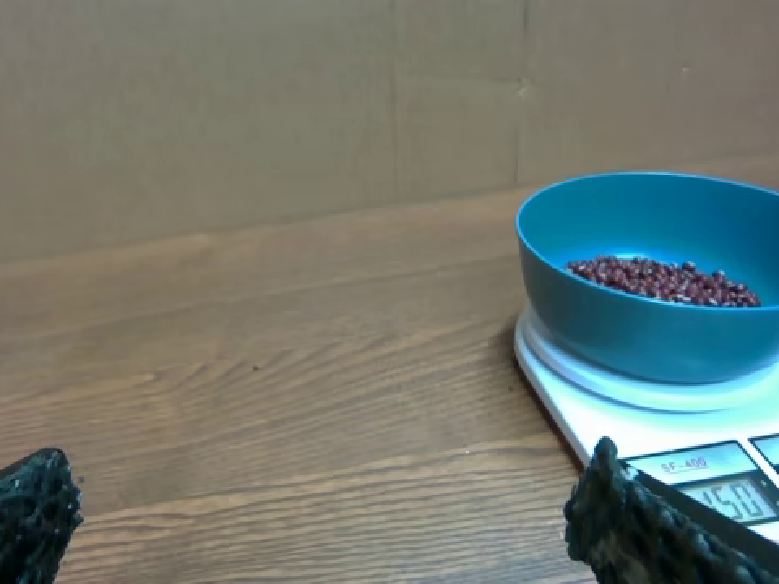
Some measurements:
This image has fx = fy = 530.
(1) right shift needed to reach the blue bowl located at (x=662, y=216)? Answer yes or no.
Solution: yes
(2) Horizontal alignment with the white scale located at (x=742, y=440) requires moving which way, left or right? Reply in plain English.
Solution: Compared with the jaws, the white scale located at (x=742, y=440) is off to the right.
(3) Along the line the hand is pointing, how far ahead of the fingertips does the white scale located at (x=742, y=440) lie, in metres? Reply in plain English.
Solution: Only counting the approach direction, the white scale located at (x=742, y=440) is forward of the fingertip plane by 0.135 metres.
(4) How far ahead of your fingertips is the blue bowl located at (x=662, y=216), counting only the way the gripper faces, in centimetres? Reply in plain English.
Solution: The forward offset of the blue bowl located at (x=662, y=216) from the gripper's fingertips along the gripper's axis is 27.7 centimetres.
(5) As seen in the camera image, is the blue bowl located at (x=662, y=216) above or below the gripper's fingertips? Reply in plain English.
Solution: In the camera image, the blue bowl located at (x=662, y=216) is above the gripper's fingertips.
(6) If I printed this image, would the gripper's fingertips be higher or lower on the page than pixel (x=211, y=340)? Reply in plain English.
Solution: The gripper's fingertips are lower in the image.
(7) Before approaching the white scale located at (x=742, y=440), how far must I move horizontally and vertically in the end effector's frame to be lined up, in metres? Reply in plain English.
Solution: In the tool frame, pointing the fingers straight at the white scale located at (x=742, y=440) calls for a shift of 0.208 metres to the right and 0.111 metres down.
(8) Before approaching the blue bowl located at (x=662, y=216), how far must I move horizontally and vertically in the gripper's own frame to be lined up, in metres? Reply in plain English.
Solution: The alignment correction needed for the blue bowl located at (x=662, y=216) in gripper coordinates is 0.226 metres to the right and 0.038 metres down.
